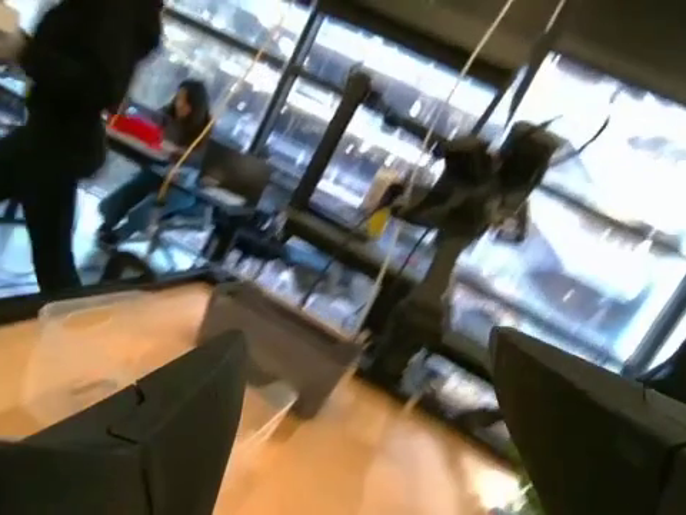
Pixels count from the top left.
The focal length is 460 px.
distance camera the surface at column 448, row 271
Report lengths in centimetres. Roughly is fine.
74 centimetres.
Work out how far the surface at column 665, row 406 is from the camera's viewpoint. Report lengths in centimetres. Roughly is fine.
7 centimetres.
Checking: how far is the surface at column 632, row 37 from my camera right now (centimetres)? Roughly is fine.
266 centimetres.
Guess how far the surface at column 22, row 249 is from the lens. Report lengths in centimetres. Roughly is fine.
229 centimetres.
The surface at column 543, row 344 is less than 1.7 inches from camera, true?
No.
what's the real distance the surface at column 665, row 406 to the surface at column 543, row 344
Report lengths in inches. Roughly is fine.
1 inch.
